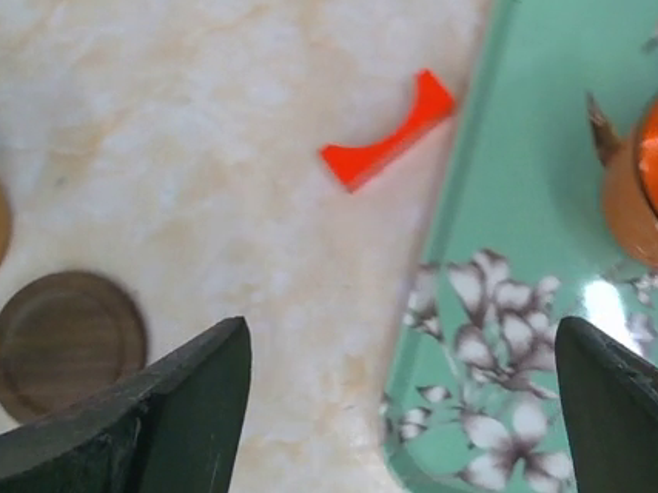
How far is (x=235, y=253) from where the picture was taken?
0.386 m

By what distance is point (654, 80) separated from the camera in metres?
0.352

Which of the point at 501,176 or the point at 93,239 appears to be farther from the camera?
the point at 93,239

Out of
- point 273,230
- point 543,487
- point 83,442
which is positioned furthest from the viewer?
point 273,230

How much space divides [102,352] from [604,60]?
32.4 cm

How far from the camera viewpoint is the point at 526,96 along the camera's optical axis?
364 mm

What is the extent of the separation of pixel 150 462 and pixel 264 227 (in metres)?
0.293

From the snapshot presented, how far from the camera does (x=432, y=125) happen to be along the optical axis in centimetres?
36.5

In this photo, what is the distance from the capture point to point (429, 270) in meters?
0.361

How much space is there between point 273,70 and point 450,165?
0.120 m

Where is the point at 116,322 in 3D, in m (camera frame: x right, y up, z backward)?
(-0.115, -0.042, -0.387)

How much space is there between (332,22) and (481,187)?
0.133m

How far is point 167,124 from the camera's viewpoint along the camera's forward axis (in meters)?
0.403

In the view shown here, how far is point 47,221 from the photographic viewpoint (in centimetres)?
40.9

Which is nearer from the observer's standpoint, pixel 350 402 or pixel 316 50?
pixel 350 402

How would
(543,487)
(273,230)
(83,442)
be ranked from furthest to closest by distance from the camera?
(273,230) → (543,487) → (83,442)

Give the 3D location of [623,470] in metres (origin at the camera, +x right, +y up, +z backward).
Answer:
(0.046, -0.035, -0.099)

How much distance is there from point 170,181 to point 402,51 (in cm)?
15.4

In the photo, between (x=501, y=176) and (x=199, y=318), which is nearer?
(x=501, y=176)

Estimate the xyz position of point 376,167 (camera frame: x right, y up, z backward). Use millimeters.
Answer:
(27, 43, -364)

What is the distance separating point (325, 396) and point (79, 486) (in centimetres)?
29.8

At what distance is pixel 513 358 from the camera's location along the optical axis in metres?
0.347

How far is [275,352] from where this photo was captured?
376 millimetres
